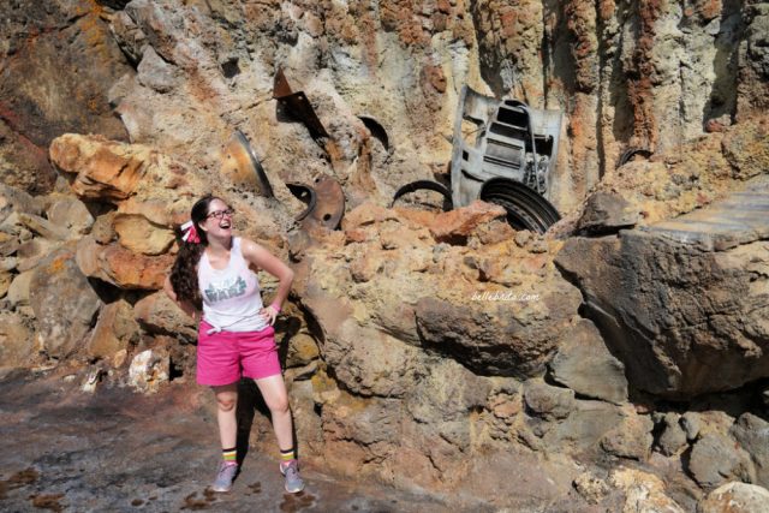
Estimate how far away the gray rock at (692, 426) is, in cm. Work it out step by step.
Opposite edges: (692, 411), (692, 441)
Physical size ≈ 15.8 cm
Size in the image = 441 - 411 = 30 px
Focal length ≈ 530 px
Distance = focal length × physical size / size in the image = 530 × 15.8 / 30 = 279.1 cm
